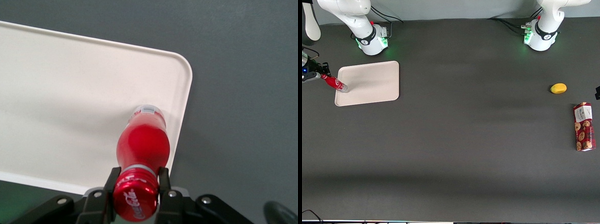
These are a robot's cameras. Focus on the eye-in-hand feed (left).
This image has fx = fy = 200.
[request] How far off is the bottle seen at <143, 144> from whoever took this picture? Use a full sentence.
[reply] Relative to the camera, the bottle seen at <143, 144> sits at a depth of 0.165 m.
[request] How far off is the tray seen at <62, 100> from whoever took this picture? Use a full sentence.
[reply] Relative to the camera, the tray seen at <62, 100> sits at a depth of 0.303 m.
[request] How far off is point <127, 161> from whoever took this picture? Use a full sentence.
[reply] Relative to the camera, point <127, 161> sits at a depth of 0.154 m.
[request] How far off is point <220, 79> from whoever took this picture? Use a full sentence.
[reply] Relative to the camera, point <220, 79> sits at a depth of 0.292 m.
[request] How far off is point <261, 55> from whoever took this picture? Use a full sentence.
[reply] Relative to the camera, point <261, 55> sits at a depth of 0.282 m.
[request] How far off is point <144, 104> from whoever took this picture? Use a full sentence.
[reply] Relative to the camera, point <144, 104> sits at a depth of 0.301 m.
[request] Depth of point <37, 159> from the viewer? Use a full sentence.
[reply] The camera sees point <37, 159> at a depth of 0.330 m.
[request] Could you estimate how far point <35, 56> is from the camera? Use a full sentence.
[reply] Relative to the camera, point <35, 56> sits at a depth of 0.288 m.
